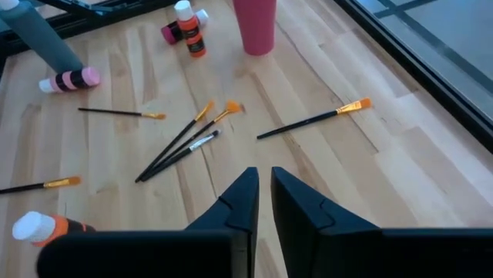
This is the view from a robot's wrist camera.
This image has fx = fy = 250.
wrist image vertical delta from the gripper axis to the pink cup seen at (254, 38) - up 6.2 centimetres
required lateral move for the paintbrush seen at (363, 103) - right
tool tip to the pink cup seen at (254, 38) along axis - 38.2 centimetres
shift to point the gripper at the orange bottle seen at (187, 20) - left 11.0 centimetres / up 9.2 centimetres
